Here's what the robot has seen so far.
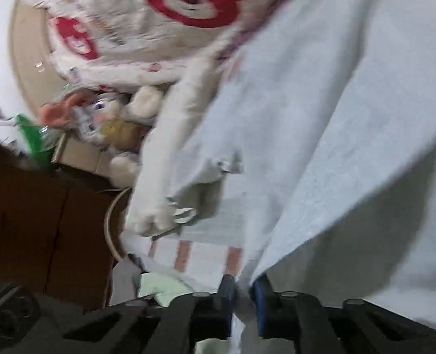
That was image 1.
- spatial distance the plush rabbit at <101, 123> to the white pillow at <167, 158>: 44.8 cm
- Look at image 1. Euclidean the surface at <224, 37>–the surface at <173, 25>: 12.7 cm
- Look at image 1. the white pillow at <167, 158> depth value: 55.4 cm
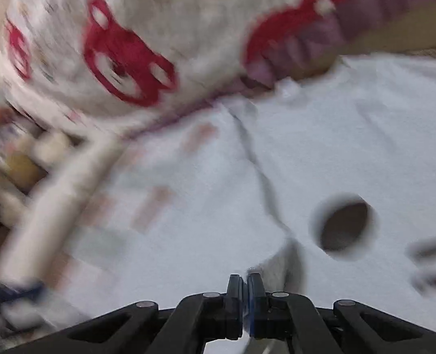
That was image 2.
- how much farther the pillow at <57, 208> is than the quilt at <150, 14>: 10.6 cm
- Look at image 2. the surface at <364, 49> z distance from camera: 30.5 cm
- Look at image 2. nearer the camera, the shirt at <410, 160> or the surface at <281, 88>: the shirt at <410, 160>
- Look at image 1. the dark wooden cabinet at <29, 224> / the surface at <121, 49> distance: 56.0 cm
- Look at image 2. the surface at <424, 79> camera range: 22.6 cm
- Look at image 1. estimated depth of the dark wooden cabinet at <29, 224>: 72.5 cm
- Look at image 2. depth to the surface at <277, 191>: 24.1 cm
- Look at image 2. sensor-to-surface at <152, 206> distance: 35.9 cm
